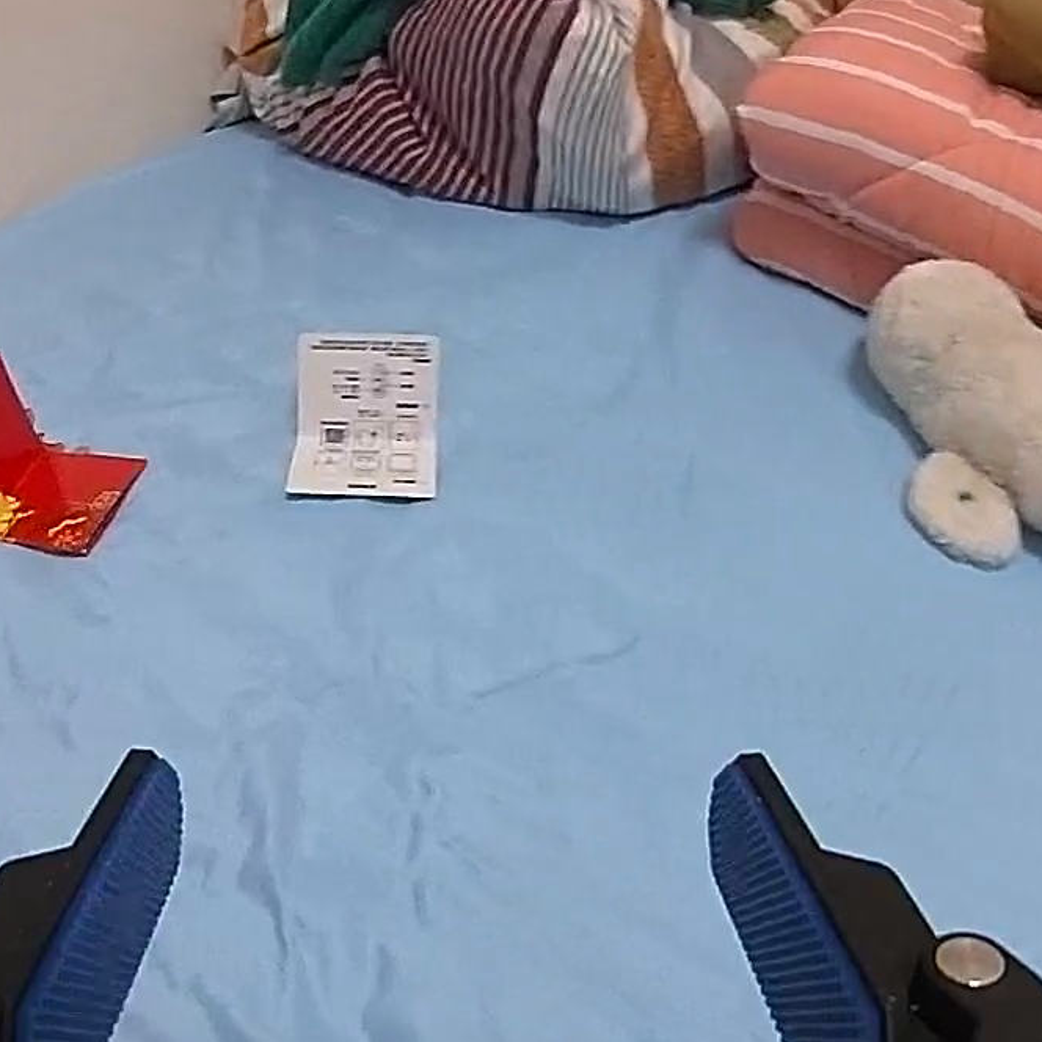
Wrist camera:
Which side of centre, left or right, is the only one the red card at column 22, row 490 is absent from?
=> right
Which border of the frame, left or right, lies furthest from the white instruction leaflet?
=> right
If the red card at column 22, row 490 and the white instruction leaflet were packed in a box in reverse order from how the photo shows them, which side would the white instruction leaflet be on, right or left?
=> left
